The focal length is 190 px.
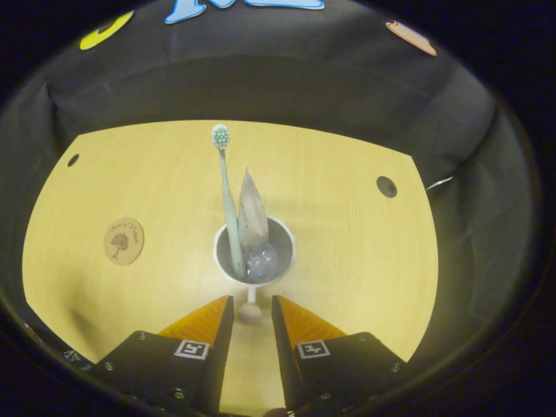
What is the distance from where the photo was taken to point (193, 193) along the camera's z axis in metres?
0.305

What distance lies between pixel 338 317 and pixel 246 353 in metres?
0.153

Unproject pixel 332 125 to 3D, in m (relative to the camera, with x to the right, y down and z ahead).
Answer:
(0.149, -0.244, 0.433)

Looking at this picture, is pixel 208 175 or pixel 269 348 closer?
pixel 269 348

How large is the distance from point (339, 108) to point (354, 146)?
4.44 inches

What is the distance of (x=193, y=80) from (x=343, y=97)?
354 mm

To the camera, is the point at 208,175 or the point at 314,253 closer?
the point at 314,253

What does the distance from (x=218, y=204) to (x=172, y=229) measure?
0.091 meters

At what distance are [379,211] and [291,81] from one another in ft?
1.173

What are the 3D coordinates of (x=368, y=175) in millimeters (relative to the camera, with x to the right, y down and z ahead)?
(200, -81, 370)

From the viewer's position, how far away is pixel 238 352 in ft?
0.630

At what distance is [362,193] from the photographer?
0.345 meters

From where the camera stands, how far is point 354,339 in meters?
0.065

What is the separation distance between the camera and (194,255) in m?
0.256

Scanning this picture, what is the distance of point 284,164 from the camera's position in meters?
0.355

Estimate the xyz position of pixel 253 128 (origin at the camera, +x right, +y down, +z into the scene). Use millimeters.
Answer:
(-52, -215, 403)

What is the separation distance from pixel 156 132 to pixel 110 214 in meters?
0.267

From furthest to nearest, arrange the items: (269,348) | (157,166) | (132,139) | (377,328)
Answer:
(132,139)
(157,166)
(377,328)
(269,348)

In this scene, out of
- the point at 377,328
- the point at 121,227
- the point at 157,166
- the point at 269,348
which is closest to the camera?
the point at 269,348

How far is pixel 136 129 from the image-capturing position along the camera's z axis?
379 mm

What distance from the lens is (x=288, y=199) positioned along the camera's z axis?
1.048ft

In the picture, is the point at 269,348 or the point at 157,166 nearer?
the point at 269,348

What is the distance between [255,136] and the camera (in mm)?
389
